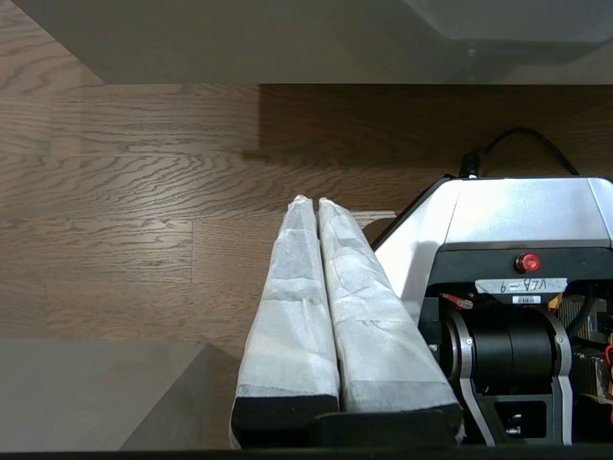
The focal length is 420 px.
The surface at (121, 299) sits 792 millimetres from the camera.
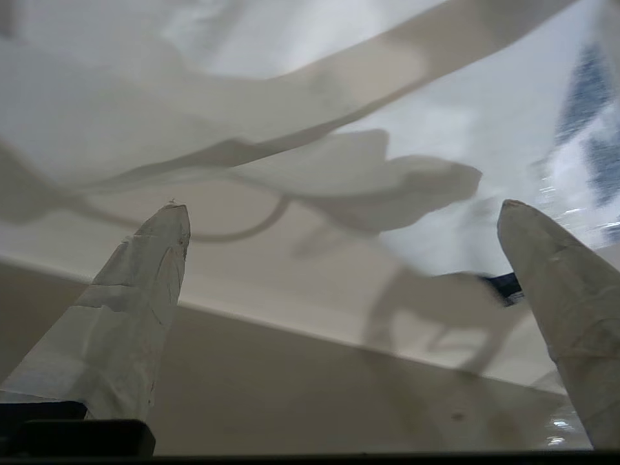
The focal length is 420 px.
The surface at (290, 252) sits 239 millimetres from the camera.
